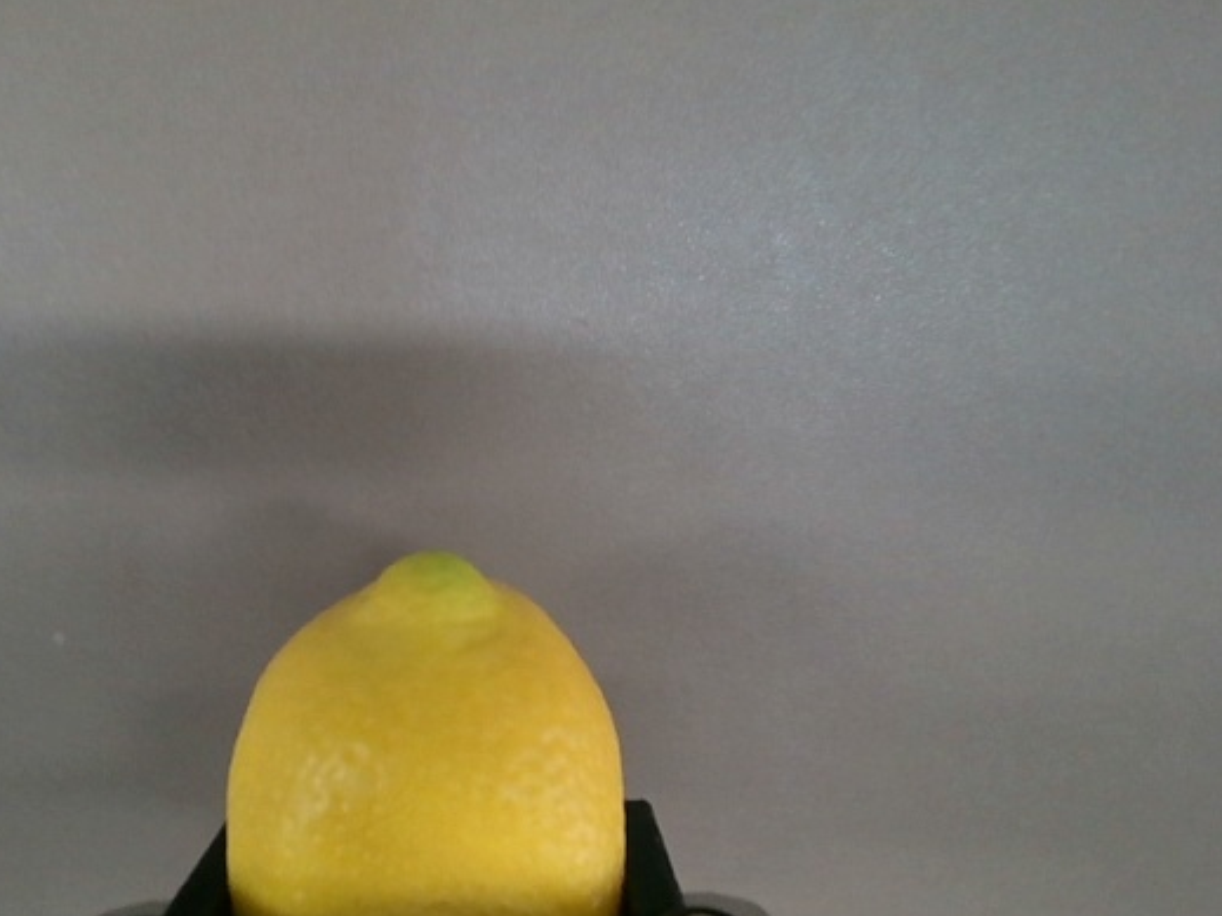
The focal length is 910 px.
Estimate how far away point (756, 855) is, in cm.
22.6
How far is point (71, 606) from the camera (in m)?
0.218
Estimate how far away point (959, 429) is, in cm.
20.3
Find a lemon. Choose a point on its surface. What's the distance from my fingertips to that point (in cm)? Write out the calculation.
Where the fingertips would meet: at (440, 844), depth ≈ 16.4 cm
Lemon: at (429, 797), depth ≈ 11.4 cm
Ahead = object depth - fingertip depth = 11.4 - 16.4 = -5.0 cm
Right of the fingertips ≈ 0.2 cm
Down from the fingertips ≈ -2.4 cm
Total distance = √(ahead² + right² + down²) = √((-5.0)² + 0.2² + (-2.4)²) = 5.5 cm
